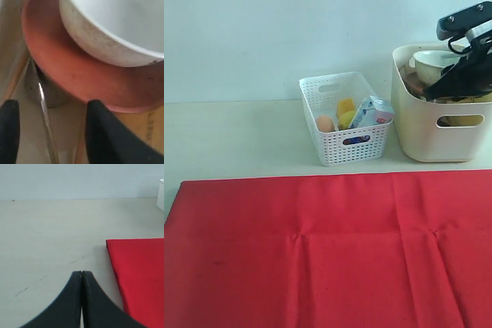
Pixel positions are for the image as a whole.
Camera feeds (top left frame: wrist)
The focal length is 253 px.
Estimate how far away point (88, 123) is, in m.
0.110
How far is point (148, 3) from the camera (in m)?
0.214
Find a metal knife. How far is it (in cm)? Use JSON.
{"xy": [45, 125], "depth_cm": 27.2}
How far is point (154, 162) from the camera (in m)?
0.070
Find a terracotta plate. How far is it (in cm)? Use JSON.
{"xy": [94, 73], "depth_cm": 18.3}
